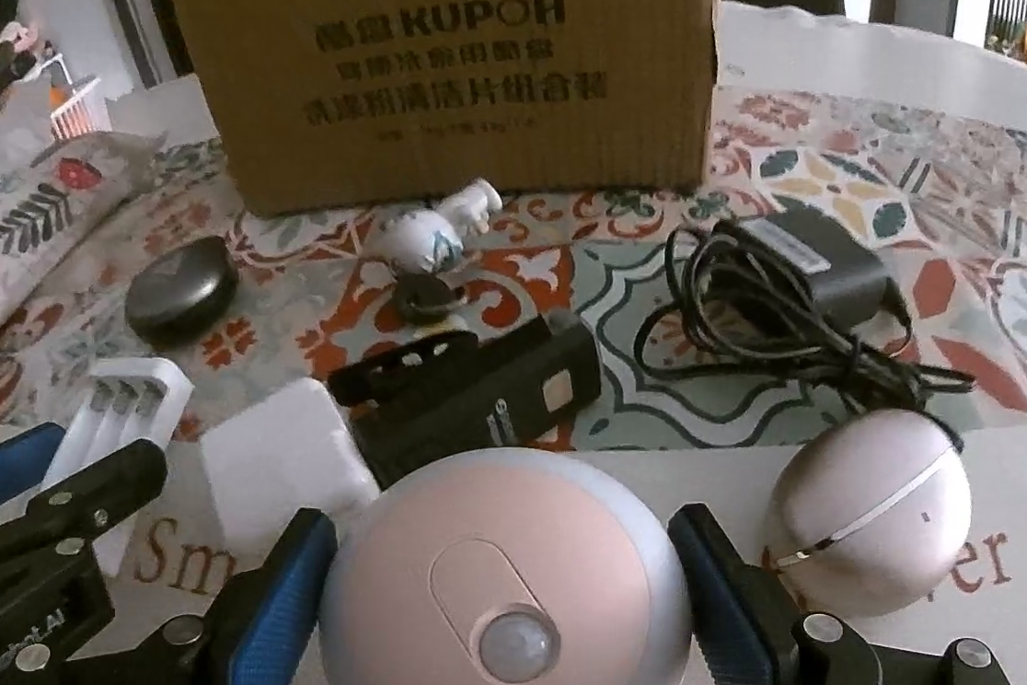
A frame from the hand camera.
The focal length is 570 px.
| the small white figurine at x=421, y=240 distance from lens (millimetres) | 208 |
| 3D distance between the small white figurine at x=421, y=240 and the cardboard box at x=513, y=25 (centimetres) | 9.1 |
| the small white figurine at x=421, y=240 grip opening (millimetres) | 25 |
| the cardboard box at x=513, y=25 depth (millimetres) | 187 |
